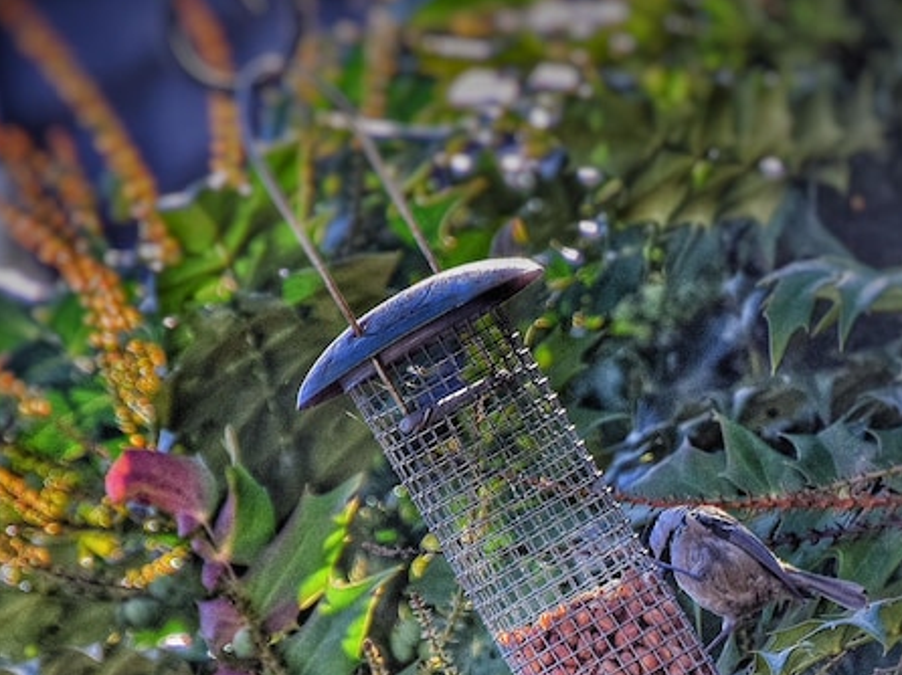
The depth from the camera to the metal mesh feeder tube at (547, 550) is 870 millimeters.
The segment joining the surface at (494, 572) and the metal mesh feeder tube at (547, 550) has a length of 25 millimeters.
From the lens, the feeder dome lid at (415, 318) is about 794 millimeters away.
